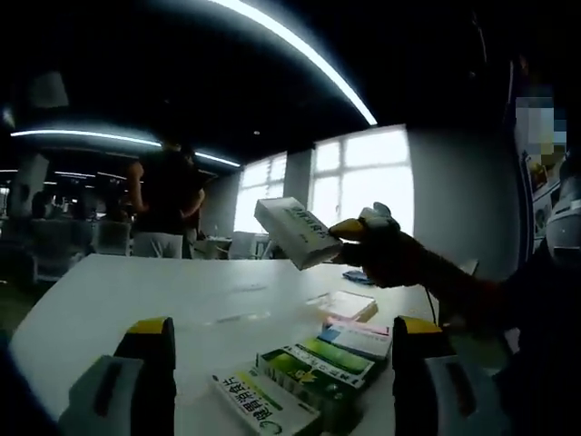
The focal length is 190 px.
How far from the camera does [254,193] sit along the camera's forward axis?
4.138 meters

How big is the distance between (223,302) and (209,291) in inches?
4.30

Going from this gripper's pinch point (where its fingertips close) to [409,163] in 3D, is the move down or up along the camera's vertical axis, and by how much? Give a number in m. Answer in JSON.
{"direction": "up", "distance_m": 0.884}

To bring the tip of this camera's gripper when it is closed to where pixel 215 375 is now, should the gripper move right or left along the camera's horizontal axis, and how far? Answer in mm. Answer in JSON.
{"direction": "left", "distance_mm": 80}

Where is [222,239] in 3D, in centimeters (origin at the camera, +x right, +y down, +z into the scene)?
(-118.6, 17.3, 336.3)

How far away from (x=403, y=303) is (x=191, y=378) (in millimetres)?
642

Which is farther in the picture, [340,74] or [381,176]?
[381,176]

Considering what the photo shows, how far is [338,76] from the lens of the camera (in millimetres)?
1394

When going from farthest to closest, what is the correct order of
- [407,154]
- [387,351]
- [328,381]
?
[407,154] → [387,351] → [328,381]

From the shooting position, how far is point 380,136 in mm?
2256

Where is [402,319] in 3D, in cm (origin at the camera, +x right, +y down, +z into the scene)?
(6.5, 5.1, 8.6)

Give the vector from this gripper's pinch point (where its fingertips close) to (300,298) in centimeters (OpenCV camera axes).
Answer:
(4.5, 17.2, 47.1)

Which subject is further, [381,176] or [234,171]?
[234,171]

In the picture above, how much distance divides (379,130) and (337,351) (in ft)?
9.381

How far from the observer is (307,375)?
0.520 feet

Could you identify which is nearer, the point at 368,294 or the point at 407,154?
the point at 368,294

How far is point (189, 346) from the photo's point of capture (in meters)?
0.243

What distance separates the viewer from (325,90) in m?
2.098

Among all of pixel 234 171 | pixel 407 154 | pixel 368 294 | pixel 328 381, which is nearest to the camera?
pixel 328 381

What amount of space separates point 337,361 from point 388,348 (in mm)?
95

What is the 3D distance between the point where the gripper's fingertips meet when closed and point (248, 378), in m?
0.134

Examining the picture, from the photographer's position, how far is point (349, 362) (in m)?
0.208

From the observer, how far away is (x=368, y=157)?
2.402 m

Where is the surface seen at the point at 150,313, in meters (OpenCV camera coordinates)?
(-0.299, 0.183, 0.308)

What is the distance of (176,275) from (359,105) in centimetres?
235.1

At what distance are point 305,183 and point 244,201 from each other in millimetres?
1799

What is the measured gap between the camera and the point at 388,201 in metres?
2.186
